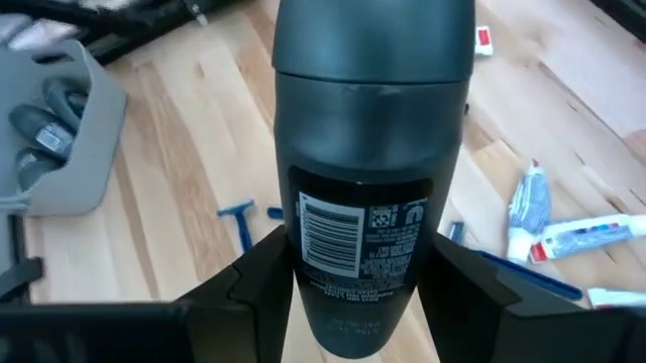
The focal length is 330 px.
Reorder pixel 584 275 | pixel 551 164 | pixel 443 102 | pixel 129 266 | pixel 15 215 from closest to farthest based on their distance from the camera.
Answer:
1. pixel 443 102
2. pixel 584 275
3. pixel 551 164
4. pixel 129 266
5. pixel 15 215

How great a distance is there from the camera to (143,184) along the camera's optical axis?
1.294 ft

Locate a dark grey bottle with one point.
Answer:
(372, 151)

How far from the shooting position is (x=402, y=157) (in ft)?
0.206

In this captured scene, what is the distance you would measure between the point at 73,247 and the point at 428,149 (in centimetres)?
45.3

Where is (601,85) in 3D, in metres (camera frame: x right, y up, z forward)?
(0.292, 0.104, 0.342)

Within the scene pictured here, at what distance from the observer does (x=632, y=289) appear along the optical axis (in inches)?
10.78

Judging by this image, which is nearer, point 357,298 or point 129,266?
point 357,298

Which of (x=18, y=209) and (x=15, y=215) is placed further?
(x=15, y=215)

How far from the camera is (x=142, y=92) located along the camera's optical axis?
44.8 cm

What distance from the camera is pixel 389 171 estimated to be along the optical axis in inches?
2.50

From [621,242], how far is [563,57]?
20.5cm

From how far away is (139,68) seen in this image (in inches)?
18.36

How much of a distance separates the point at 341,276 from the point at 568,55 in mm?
421

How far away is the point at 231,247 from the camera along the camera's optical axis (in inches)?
13.67

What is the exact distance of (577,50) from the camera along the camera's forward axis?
1.180 feet

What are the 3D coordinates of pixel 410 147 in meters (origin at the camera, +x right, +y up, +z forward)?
(0.016, 0.007, 0.062)

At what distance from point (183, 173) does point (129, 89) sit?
17.2 centimetres
